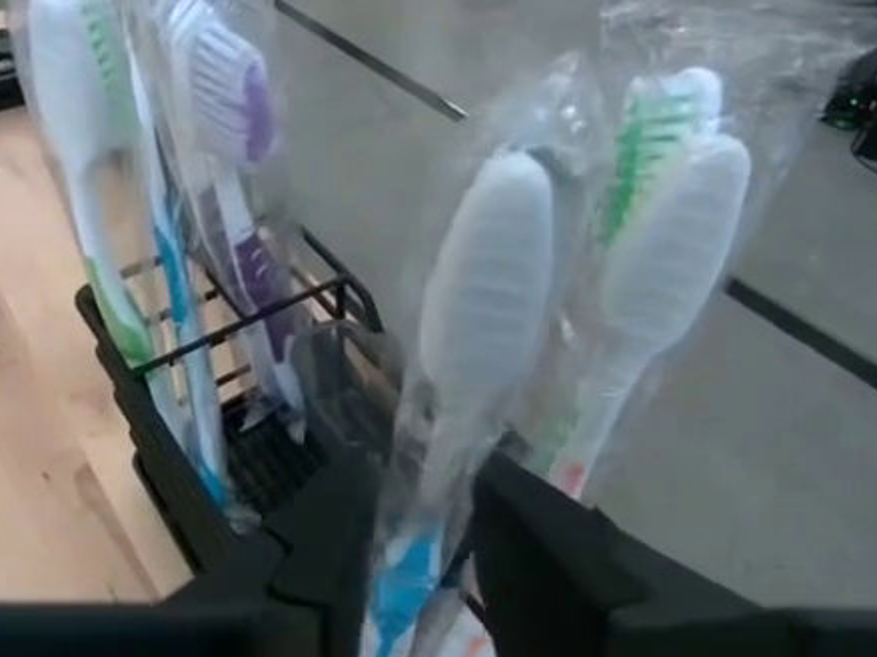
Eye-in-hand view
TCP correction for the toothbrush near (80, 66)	2.3 inches left, then 2.5 inches up
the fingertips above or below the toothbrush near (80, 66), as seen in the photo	below
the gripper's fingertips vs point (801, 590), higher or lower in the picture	higher
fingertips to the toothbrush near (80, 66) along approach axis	1.1 inches
